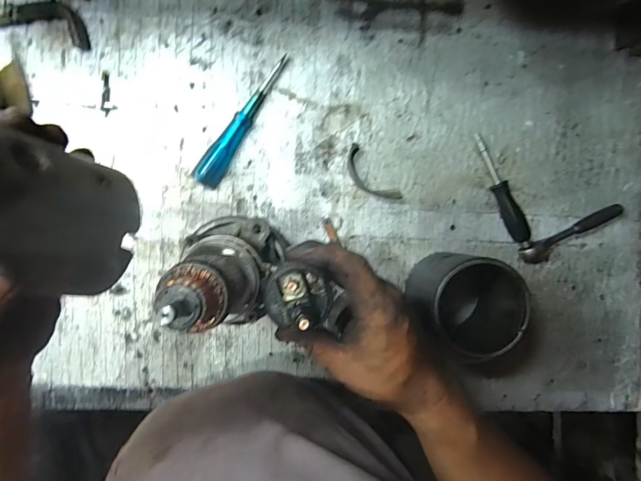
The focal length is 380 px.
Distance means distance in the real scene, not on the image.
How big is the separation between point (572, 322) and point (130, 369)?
607 mm

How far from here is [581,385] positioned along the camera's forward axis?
543mm

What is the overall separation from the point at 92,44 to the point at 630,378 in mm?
863

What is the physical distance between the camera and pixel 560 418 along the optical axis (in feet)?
4.409

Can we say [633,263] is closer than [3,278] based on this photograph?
No

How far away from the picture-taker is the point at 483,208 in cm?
51.6

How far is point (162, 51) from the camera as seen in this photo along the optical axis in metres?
0.492

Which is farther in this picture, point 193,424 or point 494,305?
point 494,305

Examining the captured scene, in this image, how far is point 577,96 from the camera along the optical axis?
516 millimetres

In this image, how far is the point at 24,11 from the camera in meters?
0.474

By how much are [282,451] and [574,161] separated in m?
0.515

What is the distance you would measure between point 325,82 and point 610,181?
0.412 metres

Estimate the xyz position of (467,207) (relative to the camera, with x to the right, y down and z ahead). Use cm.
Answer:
(20.0, -4.5, 51.5)

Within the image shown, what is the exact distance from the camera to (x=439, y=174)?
1.683 ft

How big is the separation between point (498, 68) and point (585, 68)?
0.395 feet

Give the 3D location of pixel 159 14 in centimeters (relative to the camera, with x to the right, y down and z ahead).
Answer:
(-20.7, -29.2, 49.0)

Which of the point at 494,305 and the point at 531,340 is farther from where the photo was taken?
the point at 531,340

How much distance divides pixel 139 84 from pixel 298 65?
0.209 metres

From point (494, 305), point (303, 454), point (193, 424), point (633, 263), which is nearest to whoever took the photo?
point (303, 454)

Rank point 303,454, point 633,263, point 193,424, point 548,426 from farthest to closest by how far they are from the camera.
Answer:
1. point 548,426
2. point 633,263
3. point 193,424
4. point 303,454

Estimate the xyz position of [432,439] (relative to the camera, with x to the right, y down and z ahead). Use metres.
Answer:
(0.092, 0.163, 0.309)

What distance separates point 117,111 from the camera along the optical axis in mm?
490

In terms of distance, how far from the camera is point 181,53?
0.494m
